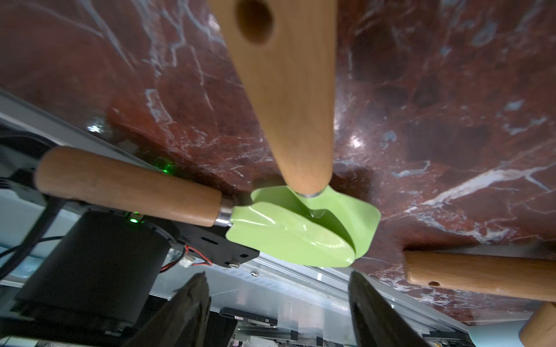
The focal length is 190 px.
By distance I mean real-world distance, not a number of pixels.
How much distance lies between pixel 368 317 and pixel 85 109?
15.2 centimetres

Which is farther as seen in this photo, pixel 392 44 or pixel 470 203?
pixel 470 203

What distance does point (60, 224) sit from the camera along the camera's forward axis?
0.412 ft

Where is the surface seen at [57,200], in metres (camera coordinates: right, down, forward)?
(-0.137, 0.016, 0.121)

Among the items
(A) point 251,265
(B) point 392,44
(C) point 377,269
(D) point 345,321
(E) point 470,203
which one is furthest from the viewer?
(D) point 345,321

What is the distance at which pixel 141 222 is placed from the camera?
14.1 centimetres

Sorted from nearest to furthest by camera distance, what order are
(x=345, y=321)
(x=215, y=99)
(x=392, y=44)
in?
(x=392, y=44) → (x=215, y=99) → (x=345, y=321)

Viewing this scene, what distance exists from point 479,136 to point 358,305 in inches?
3.17

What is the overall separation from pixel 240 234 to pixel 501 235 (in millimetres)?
168

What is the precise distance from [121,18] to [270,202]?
0.094 meters

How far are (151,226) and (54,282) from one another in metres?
0.052

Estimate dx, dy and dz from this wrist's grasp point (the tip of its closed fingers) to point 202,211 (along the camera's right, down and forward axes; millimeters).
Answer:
(-43, -29, 17)

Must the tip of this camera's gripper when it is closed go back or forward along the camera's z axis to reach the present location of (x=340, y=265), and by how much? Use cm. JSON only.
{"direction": "forward", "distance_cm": 5.0}

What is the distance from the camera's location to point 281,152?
0.197 feet

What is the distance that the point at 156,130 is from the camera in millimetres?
98

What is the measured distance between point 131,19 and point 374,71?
8.2cm

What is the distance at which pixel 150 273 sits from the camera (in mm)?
148

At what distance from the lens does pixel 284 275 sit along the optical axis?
23.3 centimetres

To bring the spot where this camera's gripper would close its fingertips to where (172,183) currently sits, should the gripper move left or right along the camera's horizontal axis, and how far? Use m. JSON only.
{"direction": "left", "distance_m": 0.057}

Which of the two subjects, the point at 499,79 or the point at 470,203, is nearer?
the point at 499,79

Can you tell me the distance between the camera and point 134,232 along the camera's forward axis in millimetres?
138

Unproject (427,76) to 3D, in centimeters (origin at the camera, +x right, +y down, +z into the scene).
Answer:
(4.9, -3.0, 6.4)

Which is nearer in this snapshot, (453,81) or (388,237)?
(453,81)

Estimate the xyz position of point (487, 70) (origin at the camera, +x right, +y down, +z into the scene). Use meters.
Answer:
(0.065, -0.030, 0.060)

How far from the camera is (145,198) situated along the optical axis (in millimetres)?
100

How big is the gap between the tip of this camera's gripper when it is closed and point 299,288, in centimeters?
19.9

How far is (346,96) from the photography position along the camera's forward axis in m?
0.072
